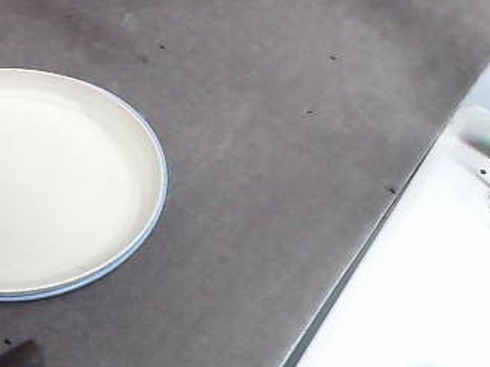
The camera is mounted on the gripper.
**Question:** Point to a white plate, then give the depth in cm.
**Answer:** <6, 179>, 50.3 cm

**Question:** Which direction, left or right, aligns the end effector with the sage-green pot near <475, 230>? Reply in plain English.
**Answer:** I'd need a view that shows the sage-green pot, and this one doesn't.

